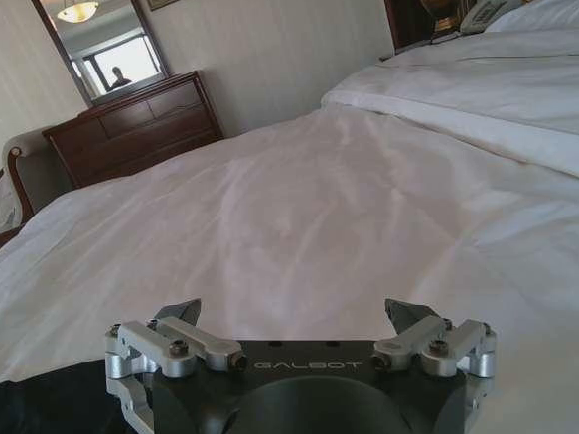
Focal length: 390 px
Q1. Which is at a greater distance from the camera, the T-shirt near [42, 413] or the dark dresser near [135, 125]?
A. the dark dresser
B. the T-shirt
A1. A

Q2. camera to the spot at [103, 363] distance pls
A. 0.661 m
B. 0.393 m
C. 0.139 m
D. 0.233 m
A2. B

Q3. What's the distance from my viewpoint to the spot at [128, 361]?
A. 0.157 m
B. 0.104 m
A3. A

